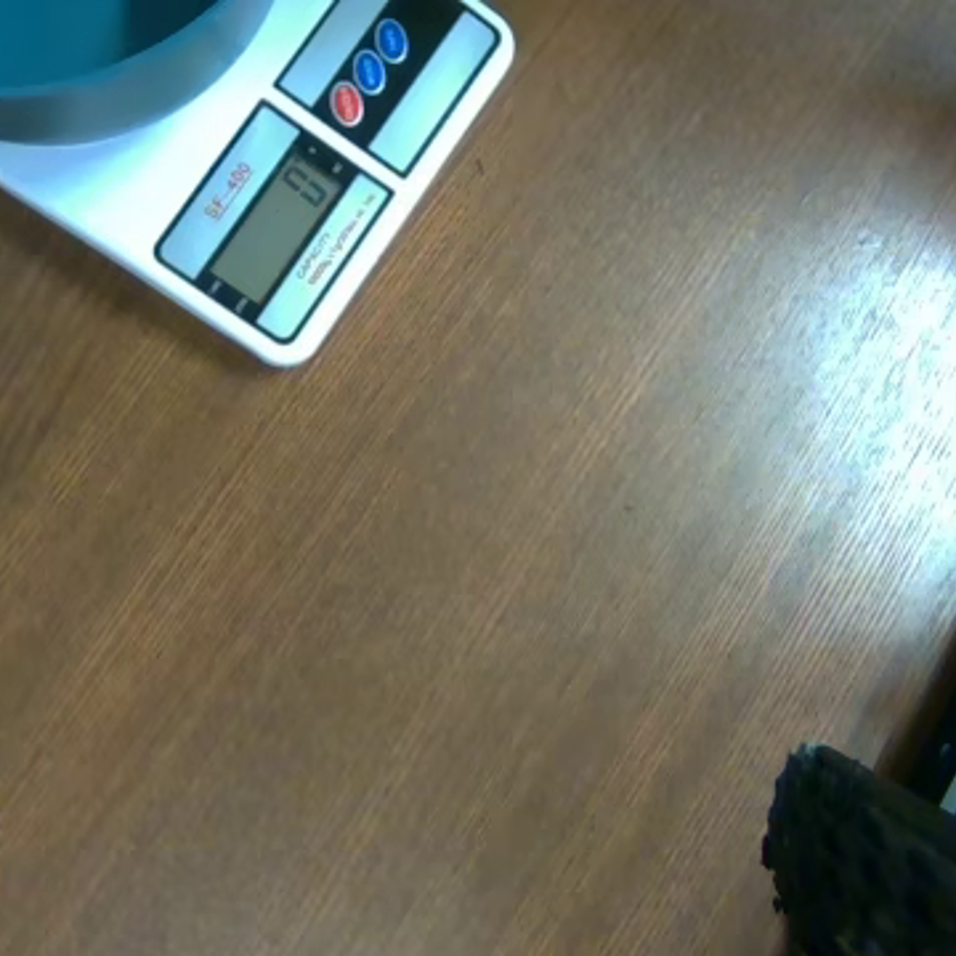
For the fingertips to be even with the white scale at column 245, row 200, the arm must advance 236 mm.
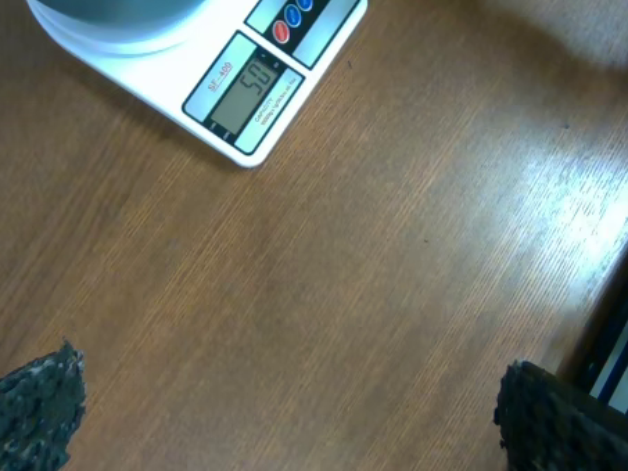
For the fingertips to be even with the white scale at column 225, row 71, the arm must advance 242 mm.
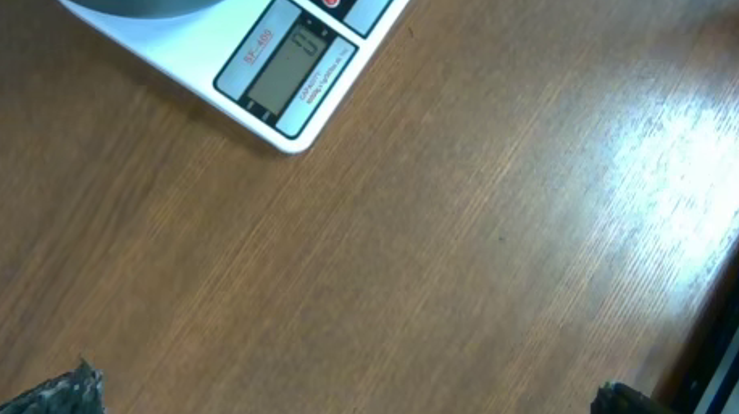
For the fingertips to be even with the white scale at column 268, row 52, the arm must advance 236 mm.
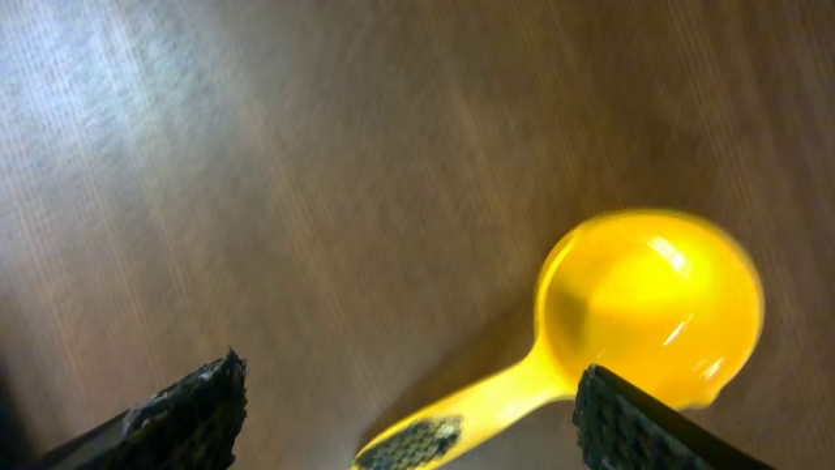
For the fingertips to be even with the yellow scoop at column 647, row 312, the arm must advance 62 mm.
